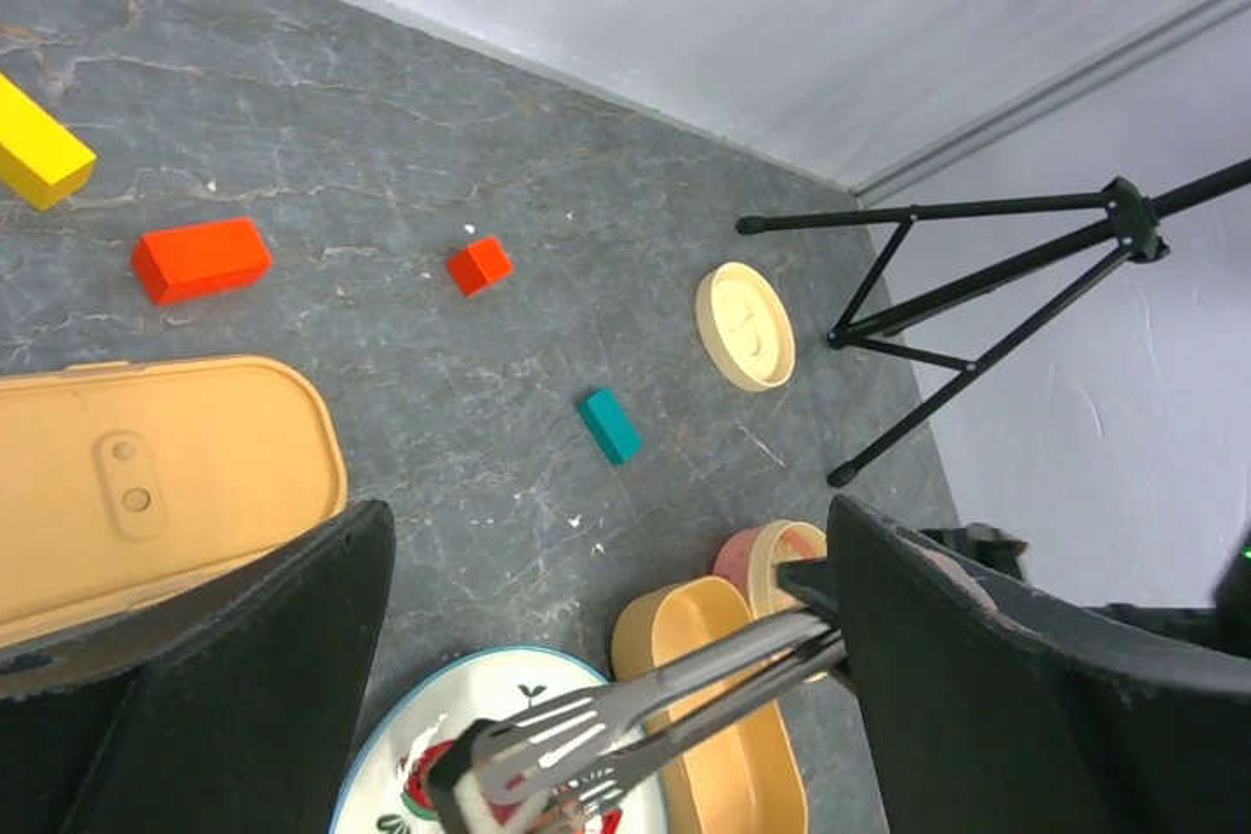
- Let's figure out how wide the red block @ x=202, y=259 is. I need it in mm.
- 30 mm
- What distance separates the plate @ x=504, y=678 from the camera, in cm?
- 40.0 cm
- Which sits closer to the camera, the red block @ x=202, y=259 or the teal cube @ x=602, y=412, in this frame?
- the red block
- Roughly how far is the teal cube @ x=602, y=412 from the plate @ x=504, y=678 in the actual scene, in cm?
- 18.7 cm
